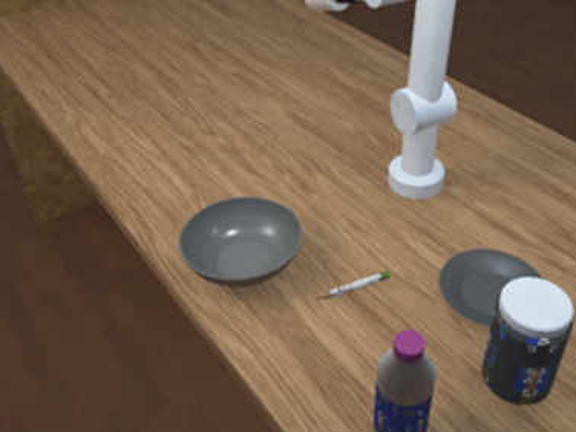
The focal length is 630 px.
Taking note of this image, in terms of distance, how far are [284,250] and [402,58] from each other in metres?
0.678

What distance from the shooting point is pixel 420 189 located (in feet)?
3.248

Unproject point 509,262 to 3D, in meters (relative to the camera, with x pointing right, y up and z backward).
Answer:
(0.312, -0.066, -0.873)

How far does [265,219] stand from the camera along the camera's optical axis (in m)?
0.953

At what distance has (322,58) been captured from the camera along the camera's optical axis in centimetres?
140.4

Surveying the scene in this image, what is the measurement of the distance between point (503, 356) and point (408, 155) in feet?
1.282

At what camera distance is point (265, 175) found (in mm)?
1076

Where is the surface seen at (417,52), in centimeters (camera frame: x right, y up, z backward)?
(18.3, 23.1, -86.6)

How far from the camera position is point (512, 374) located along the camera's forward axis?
0.687m

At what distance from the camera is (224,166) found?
3.614 ft

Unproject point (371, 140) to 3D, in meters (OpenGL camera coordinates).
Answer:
(0.154, 0.140, -1.146)

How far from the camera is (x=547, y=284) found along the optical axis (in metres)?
0.680

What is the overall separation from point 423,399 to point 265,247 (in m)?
0.374

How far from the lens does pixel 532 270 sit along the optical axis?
2.803 ft

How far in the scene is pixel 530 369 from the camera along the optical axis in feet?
2.203
